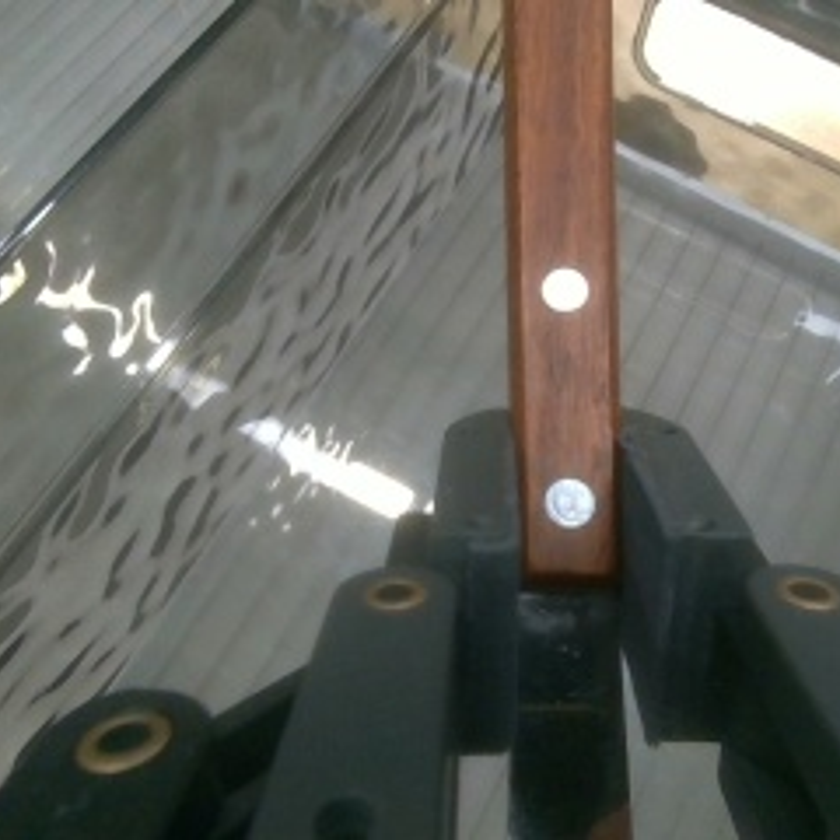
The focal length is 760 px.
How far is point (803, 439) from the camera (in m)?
0.21
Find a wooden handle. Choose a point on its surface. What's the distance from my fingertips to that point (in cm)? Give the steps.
Where the fingertips would meet: pixel (552, 464), depth ≈ 11.2 cm
Wooden handle: pixel (558, 264), depth ≈ 9.3 cm
Forward = object depth − fingertip depth = 9.3 − 11.2 = -1.9 cm
Right of the fingertips ≈ -0.1 cm
Down from the fingertips ≈ -2.6 cm
Straight-line distance = √(forward² + right² + down²) = √((-1.9)² + (-0.1)² + (-2.6)²) = 3.2 cm
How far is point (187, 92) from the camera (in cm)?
15.2
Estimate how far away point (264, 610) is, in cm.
18.6
